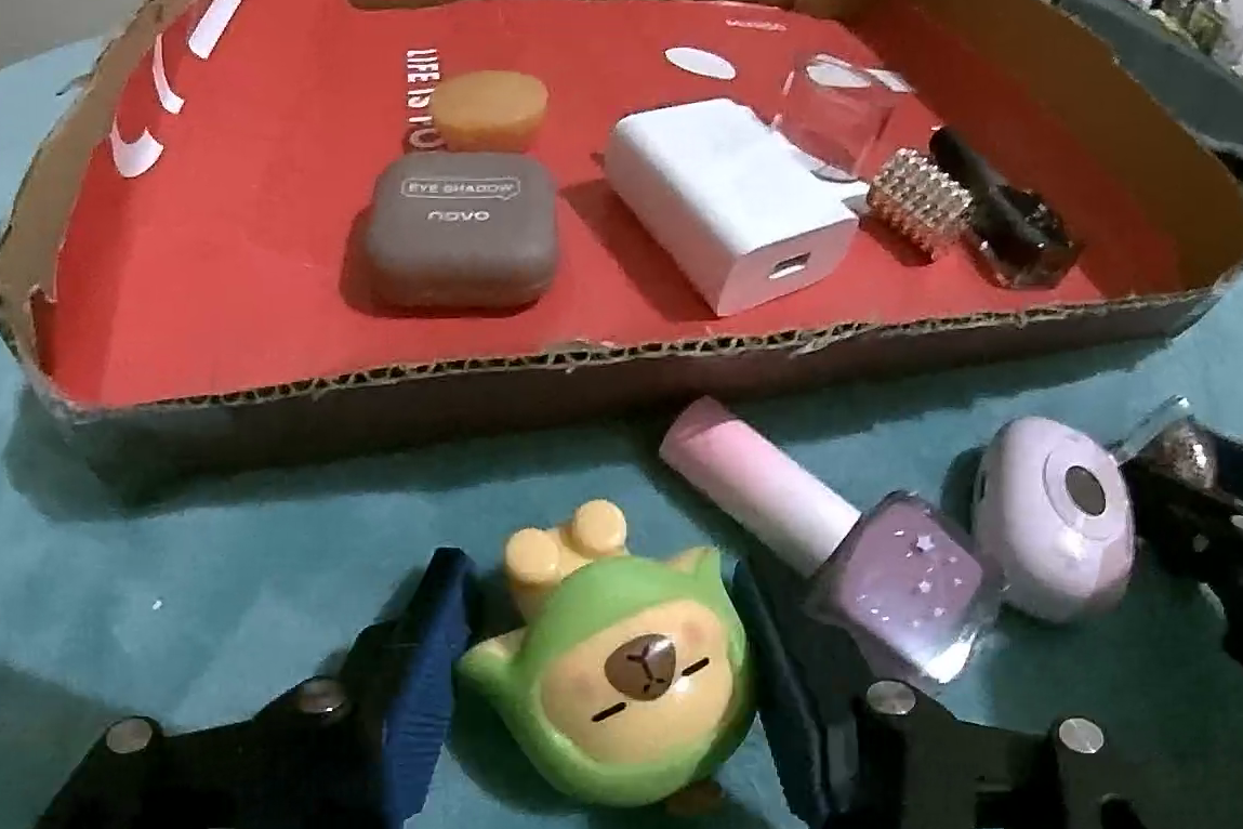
**the dark compact near x=459, y=226 how wide
(in centimetres)**
Close to 4.5 cm.

**How far is the purple bottle near x=898, y=574 located from the dark compact near x=459, y=226 in centimetres?**
roughly 12.0 cm

